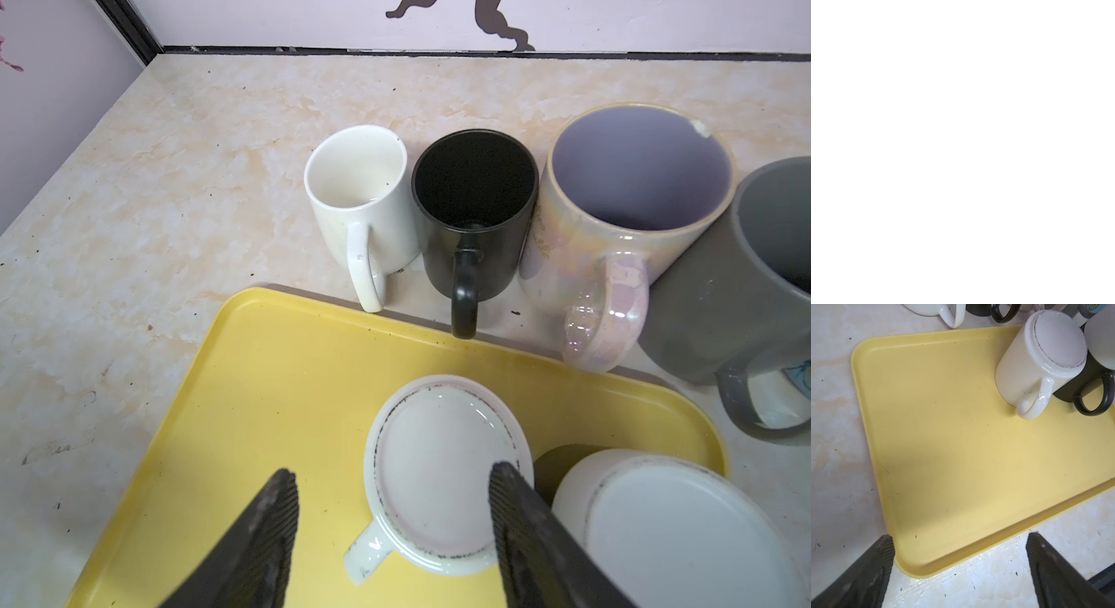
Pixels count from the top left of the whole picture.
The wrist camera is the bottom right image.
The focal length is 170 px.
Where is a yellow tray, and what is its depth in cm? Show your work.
Pixel: (976, 461)
Endpoints: (970, 329), (1022, 532)
Size in pixels = sqrt((1022 - 970)**2 + (532 - 329)**2) = 210 px
Physical size ~ 27.4 cm
Distance from the camera = focal length * physical size / size in pixels = 170 * 27.4 / 210 = 22.2 cm
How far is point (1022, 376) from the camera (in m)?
0.20
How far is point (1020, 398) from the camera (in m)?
0.22
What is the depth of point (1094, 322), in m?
0.20
